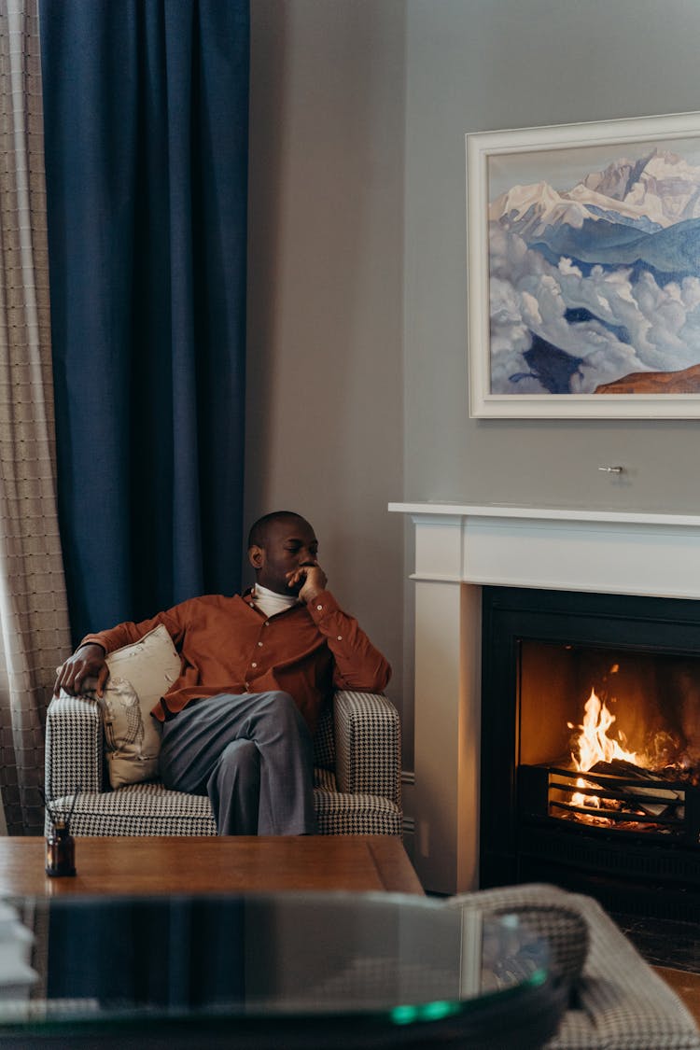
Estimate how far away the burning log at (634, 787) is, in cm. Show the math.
Opposite edges: (600, 760), (681, 808)
True size ≈ 26.6 cm
Apparent size = √((681 − 600)² + (808 − 760)²) = 94 px
Focal length ≈ 1120 px
Depth = focal length × true size / apparent size = 1120 × 26.6 / 94 = 316.9 cm
